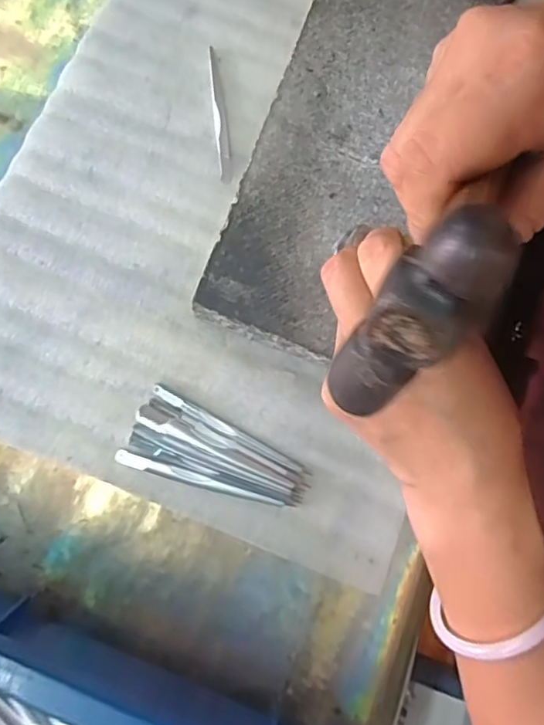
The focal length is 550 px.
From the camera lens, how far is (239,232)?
0.302 m

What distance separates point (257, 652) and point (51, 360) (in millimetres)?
208

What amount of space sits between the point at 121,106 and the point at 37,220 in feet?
0.313

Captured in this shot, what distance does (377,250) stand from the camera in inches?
8.73

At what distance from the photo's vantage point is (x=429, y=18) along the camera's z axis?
0.292 meters

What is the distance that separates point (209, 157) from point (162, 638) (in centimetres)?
28.7

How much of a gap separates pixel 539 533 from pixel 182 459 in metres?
0.202

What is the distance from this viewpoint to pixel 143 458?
0.364 m

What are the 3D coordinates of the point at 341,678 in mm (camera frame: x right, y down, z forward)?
(42, 165, 368)

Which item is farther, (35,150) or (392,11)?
(35,150)

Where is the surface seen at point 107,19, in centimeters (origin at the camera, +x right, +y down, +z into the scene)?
(-12.2, -24.9, 35.3)

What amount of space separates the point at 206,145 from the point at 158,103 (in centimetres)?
4.7

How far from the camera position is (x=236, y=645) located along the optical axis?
37.2 centimetres

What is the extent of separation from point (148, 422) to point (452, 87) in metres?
0.276

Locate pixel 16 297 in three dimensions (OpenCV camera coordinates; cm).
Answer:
(-16.2, -4.8, 36.2)

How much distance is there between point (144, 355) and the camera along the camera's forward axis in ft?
1.186

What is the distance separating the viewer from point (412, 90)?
0.969 feet

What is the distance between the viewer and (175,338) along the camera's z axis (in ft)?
1.186

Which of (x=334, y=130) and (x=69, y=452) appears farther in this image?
(x=69, y=452)

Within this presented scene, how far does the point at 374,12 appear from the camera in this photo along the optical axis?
292 millimetres
